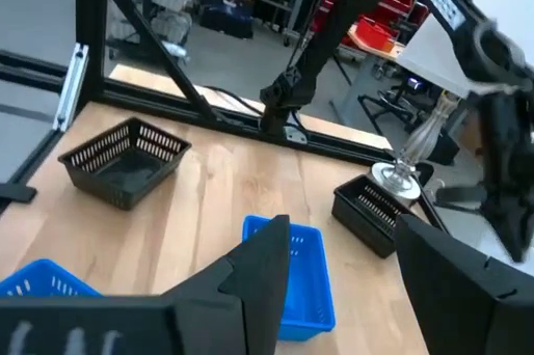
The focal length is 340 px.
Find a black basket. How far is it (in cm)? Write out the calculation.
Pixel: (123, 162)
Endpoints: (85, 191), (156, 127)
Apparent size = sqrt((156 - 85)^2 + (191 - 127)^2) = 96 px
Actual size: about 15.3 cm
Distance from the camera = focal length * actual size / apparent size = 340 * 15.3 / 96 = 54.2 cm
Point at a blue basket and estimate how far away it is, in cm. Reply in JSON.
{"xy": [304, 291], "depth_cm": 46.3}
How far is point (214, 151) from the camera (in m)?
0.656
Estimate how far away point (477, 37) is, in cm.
39.9
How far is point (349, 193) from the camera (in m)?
0.648
